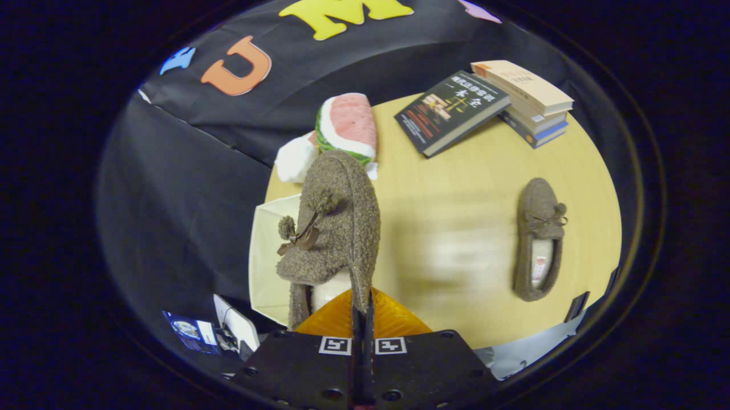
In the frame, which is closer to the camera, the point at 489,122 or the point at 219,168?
the point at 489,122

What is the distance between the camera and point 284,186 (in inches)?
24.24

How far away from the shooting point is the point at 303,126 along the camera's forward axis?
0.72 m

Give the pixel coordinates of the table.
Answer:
(539,228)

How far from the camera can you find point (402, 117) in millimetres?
423

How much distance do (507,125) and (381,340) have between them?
53.2 centimetres

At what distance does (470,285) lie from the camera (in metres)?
0.27

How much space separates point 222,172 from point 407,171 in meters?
0.95

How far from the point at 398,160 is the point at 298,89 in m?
0.53

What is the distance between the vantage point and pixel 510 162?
30.0cm

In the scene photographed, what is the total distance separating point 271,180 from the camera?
27.19 inches

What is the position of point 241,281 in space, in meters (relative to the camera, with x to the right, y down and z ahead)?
(-0.806, 0.526, 0.844)

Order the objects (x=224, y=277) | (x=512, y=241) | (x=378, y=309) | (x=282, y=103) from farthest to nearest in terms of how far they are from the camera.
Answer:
(x=224, y=277) → (x=282, y=103) → (x=512, y=241) → (x=378, y=309)

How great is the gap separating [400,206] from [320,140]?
0.27 meters

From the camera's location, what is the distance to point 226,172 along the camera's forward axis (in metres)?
0.75

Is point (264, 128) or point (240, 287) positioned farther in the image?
point (240, 287)

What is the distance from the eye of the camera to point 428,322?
0.28 metres

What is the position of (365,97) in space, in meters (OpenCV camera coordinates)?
(-0.015, -0.409, 0.485)
